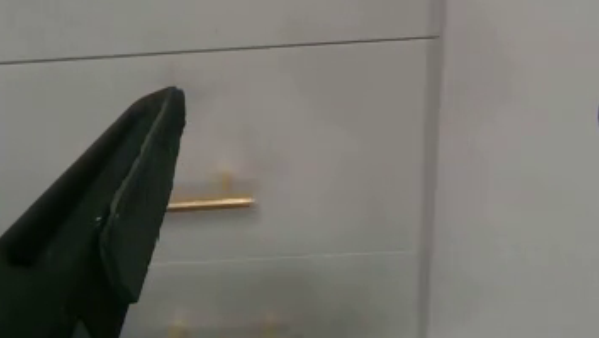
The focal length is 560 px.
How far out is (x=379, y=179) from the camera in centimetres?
42.6

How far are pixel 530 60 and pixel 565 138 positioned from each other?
0.09 m

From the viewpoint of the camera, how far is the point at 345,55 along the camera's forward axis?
0.34m

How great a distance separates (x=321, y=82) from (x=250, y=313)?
31.9cm

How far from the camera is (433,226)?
47.1 cm

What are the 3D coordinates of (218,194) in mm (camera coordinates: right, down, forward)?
(-62, 18, 442)

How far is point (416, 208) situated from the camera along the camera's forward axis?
0.45 metres

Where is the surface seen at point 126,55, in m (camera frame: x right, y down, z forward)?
(-0.105, -0.070, 0.345)

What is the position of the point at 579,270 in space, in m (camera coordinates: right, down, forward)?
(0.270, 0.099, 0.522)

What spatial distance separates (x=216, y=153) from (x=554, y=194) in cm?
26.9

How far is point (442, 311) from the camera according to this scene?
0.58 m

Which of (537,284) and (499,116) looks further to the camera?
(537,284)

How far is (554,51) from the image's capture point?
1.083 ft

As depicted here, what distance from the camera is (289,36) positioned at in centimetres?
32.8

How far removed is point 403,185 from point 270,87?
140 mm

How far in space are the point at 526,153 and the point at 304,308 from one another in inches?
11.27

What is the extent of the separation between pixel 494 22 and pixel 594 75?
0.284ft

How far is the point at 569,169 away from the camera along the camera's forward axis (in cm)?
41.3

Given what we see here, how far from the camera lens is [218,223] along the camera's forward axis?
0.47 m

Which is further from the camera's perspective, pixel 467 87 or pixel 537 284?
pixel 537 284

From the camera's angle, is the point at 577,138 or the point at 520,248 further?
the point at 520,248
